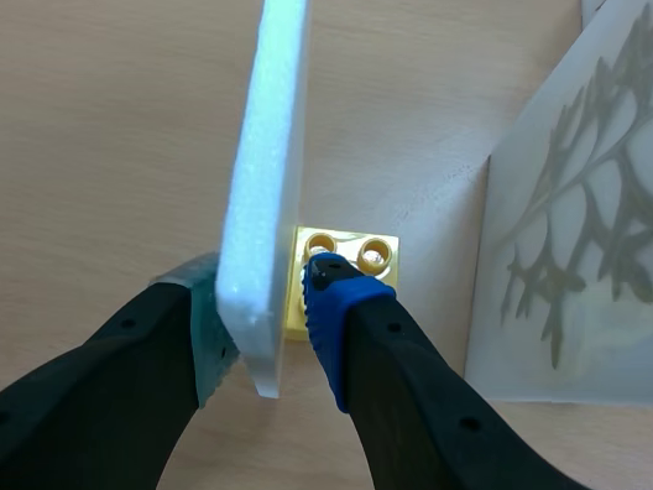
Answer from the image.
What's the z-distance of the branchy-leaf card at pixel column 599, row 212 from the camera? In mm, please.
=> 97
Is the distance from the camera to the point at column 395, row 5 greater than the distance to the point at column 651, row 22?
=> yep
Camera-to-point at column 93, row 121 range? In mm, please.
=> 187
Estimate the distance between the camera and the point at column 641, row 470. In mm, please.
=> 159
